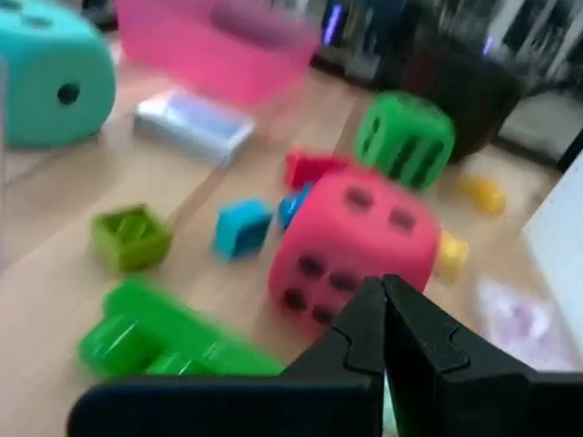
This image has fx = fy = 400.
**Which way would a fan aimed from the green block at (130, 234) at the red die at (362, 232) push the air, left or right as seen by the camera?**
right

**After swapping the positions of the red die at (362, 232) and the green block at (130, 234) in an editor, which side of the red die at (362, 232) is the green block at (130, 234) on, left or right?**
right

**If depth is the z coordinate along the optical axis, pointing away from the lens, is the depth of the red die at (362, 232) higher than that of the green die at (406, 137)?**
no

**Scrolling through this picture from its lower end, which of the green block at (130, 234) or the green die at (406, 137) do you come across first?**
the green block

